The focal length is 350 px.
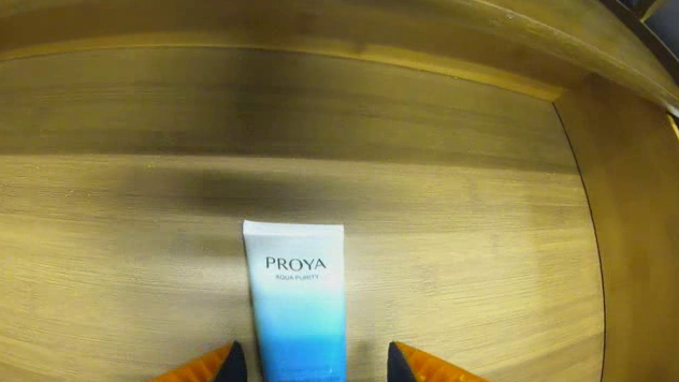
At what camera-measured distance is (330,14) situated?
7.45 inches

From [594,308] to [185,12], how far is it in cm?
37.3

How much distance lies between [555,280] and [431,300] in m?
0.105

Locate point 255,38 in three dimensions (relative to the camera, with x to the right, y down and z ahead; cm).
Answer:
(-5.3, -11.5, 20.5)

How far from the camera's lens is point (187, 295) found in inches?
6.02

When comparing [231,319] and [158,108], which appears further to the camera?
[158,108]

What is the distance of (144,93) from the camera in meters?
0.188

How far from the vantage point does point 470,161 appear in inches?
8.84

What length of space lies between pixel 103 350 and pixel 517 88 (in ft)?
1.164

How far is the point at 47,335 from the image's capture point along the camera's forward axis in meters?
0.122

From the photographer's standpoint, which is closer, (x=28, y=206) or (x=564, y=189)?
(x=28, y=206)

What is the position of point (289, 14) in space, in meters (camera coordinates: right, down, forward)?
(-0.028, -0.123, 0.187)

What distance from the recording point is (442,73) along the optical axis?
0.247 metres

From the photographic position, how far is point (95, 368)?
124 millimetres

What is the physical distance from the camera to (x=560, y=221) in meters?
0.226

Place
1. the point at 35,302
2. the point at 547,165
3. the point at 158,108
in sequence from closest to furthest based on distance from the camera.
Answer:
the point at 35,302, the point at 158,108, the point at 547,165

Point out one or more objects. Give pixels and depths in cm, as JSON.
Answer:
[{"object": "drawer", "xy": [70, 253], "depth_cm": 14.3}, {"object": "single tube", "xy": [297, 328], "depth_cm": 14.0}]

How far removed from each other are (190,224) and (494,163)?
199 millimetres
